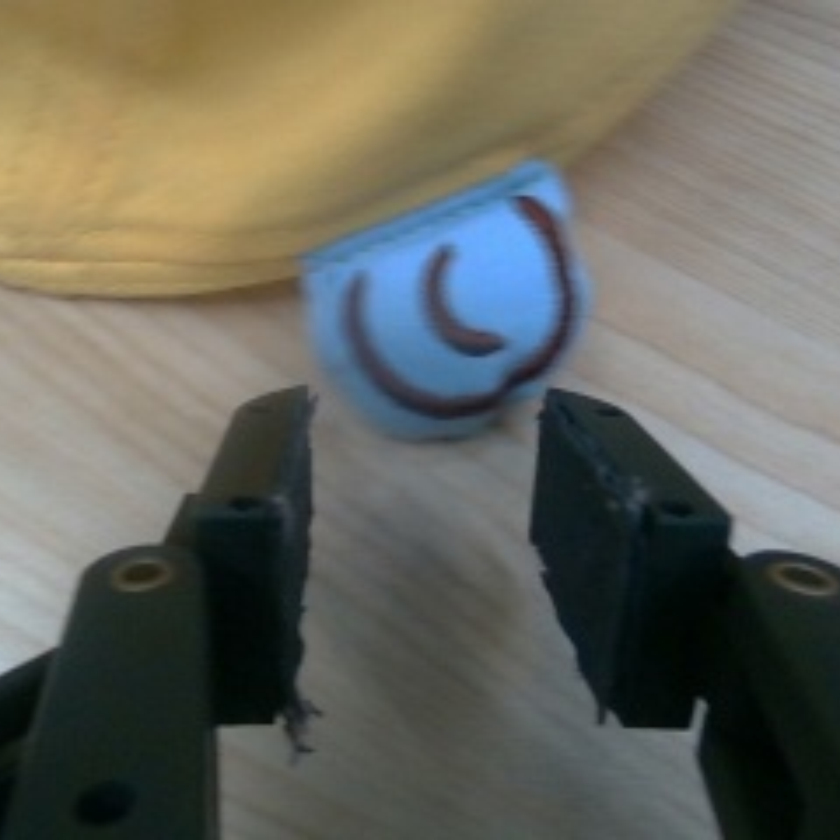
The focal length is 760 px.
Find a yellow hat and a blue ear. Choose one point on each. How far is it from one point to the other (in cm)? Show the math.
Yellow hat: pixel (131, 148), depth ≈ 11.2 cm
Blue ear: pixel (449, 292), depth ≈ 11.2 cm
Offset in the image plane ≈ 5.2 cm
Depth offset = 11.2 − 11.2 = 0.0 cm
Straight-line distance = √(offset in the image plane² + depth offset²) = √(5.2² + 0.0²) = 5.2 cm
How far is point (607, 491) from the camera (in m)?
0.078
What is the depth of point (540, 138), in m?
0.108
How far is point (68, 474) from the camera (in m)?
0.122
